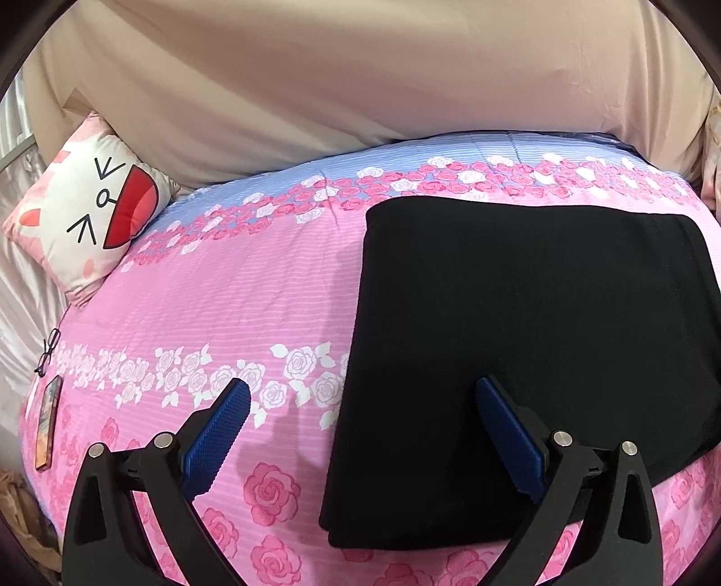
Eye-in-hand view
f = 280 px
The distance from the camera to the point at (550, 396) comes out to 10.1 cm.
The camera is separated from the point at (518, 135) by 36.3 cm.
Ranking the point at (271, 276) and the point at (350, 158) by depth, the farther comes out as the point at (350, 158).
